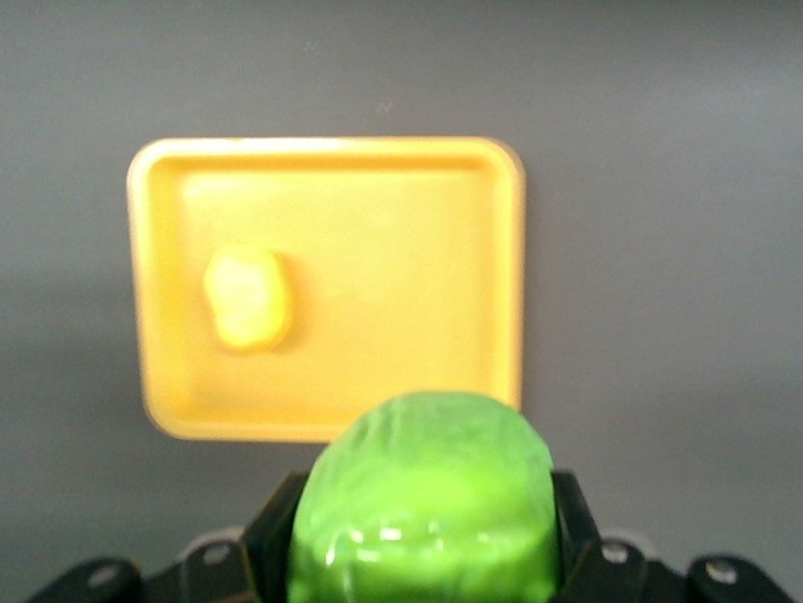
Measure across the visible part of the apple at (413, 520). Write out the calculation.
Actual size ≈ 6.0 cm
Endpoints: (295, 520), (556, 520)
Size in pixels = 556 − 295 = 261 px
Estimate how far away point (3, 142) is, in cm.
49.2
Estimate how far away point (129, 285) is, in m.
0.508
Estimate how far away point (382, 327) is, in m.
0.505
